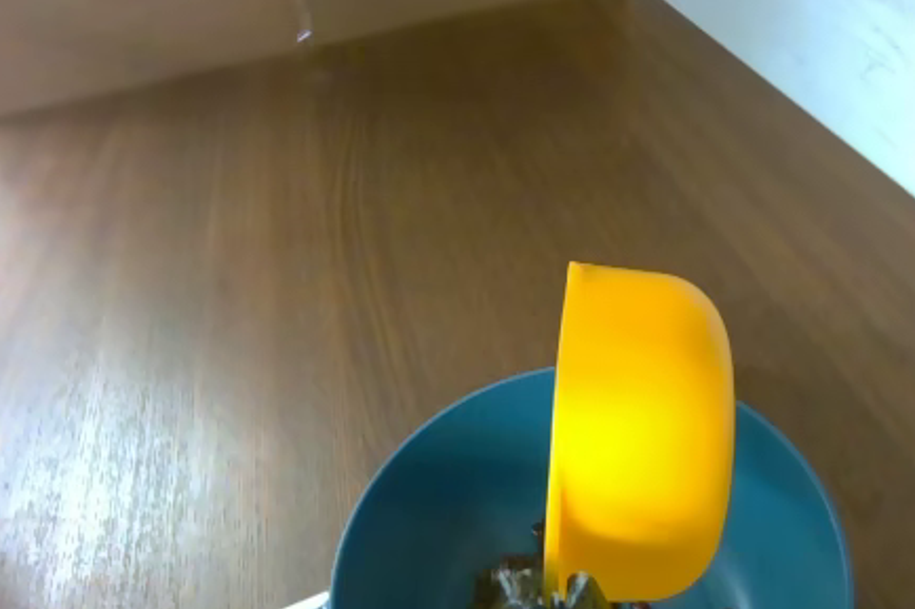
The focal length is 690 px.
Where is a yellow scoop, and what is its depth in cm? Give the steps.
Location: (644, 397)
Edges: (554, 428), (732, 442)
Size in pixels = sqrt((732 - 554)**2 + (442 - 428)**2) = 179 px
Actual size ~ 3.1 cm
Depth = focal length * actual size / size in pixels = 690 * 3.1 / 179 = 11.9 cm
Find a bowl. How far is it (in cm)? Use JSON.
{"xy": [452, 502], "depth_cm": 28.3}
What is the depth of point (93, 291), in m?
0.524
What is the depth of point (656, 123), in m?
0.619
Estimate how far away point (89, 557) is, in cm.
36.1
